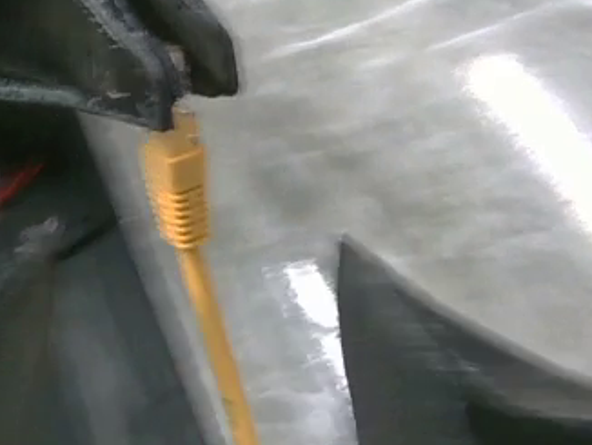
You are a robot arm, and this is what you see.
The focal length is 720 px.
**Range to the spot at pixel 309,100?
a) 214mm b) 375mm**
b) 375mm

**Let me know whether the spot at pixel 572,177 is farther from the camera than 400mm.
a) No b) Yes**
a) No

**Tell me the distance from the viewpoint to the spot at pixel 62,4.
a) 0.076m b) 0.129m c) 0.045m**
b) 0.129m

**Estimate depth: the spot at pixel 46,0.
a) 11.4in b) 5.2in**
b) 5.2in

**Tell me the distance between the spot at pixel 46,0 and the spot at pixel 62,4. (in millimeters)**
6mm

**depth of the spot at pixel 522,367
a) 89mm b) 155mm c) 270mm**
a) 89mm

